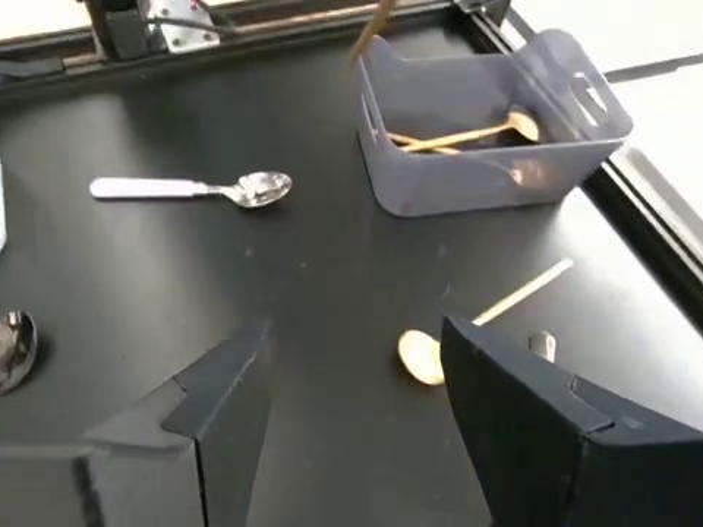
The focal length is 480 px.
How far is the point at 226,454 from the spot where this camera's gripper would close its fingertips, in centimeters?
4.8

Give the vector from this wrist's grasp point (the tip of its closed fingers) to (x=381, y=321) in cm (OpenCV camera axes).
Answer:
(1.7, 2.5, 24.3)

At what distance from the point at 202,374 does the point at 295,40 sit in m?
0.50

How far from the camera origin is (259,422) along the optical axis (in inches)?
3.52

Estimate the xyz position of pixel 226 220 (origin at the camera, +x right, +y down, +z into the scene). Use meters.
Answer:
(-0.102, -0.035, 0.383)

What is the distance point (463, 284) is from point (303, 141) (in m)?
0.19

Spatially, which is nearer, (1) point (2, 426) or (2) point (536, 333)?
(1) point (2, 426)

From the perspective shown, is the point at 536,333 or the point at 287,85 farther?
the point at 287,85

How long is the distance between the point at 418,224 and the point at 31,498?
1.245 ft

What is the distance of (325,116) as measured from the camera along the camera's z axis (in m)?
0.46

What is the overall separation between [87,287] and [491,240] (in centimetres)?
31.8

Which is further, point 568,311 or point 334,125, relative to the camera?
point 334,125

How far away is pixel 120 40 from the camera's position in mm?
425

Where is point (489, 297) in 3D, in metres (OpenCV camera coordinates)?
(0.106, 0.026, 0.373)

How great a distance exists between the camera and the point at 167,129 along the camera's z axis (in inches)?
16.75

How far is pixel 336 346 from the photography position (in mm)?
340

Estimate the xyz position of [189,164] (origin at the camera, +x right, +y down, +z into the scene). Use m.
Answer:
(-0.141, -0.086, 0.407)

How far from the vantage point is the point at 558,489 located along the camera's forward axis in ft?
0.22

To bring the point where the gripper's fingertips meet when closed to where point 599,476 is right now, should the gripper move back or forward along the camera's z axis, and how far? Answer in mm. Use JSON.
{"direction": "back", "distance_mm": 51}

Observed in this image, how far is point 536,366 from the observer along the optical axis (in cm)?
8.1

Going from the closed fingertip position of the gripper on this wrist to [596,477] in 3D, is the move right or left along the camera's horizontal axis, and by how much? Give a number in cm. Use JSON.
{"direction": "right", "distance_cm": 2.5}

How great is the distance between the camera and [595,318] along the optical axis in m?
0.37

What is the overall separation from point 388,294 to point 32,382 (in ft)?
0.83

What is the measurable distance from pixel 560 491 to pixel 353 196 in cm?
35.5

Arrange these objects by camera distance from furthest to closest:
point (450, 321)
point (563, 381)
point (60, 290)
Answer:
point (60, 290)
point (450, 321)
point (563, 381)

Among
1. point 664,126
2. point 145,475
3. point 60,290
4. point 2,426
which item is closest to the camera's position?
point 145,475

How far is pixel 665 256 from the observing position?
402mm
